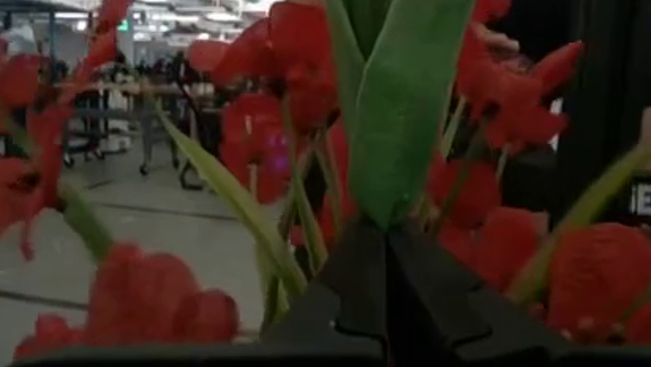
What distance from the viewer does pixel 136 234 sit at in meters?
3.412

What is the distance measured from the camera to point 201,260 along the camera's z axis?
3025 millimetres

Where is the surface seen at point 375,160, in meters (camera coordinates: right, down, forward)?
(0.010, -0.005, 0.102)

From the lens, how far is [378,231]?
0.320 ft

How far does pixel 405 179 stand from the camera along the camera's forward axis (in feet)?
0.336

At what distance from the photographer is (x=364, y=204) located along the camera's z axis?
0.104 metres

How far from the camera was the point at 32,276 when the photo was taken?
2.869 meters

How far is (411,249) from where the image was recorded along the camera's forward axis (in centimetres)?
8.9

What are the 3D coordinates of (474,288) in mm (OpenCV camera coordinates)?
(21, 15, 73)

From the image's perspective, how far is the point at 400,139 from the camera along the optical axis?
10.0 centimetres

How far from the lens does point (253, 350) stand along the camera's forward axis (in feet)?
0.120

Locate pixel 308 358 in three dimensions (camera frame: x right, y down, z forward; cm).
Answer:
(-0.1, 1.2, 3.5)
